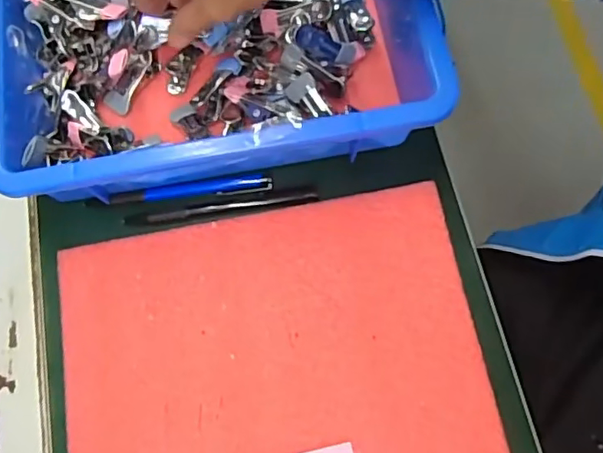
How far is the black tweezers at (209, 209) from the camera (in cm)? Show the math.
Opposite edges: (126, 223), (317, 191)
True size parallel to the image plane ≈ 13.8 cm
Size in pixels = √((317 − 126)² + (223 − 191)²) = 194 px
Focal length ≈ 560 px
Depth = focal length × true size ÷ size in pixels = 560 × 13.8 ÷ 194 = 39.8 cm
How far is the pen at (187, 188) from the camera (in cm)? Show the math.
Opposite edges: (104, 200), (271, 180)
True size parallel to the image plane ≈ 12.2 cm
Size in pixels = √((271 − 104)² + (200 − 180)²) = 168 px
Depth = focal length × true size ÷ size in pixels = 560 × 12.2 ÷ 168 = 40.7 cm
